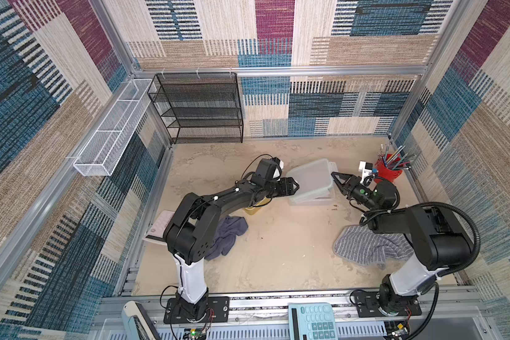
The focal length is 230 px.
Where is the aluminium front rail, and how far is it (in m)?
(366, 307), 0.745 m
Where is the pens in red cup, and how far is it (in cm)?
(394, 160), 100.1 cm
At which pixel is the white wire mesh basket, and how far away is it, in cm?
(103, 149), 73.4 cm
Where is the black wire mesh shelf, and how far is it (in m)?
(193, 106), 1.111 m
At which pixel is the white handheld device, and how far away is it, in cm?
(136, 325), 70.1 cm
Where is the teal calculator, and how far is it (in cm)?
(306, 320), 71.0 cm
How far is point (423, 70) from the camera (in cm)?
96.4
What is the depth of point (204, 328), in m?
0.720
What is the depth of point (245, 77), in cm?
100.2
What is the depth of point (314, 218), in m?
0.939
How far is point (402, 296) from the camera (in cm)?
64.1
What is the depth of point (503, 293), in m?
0.693
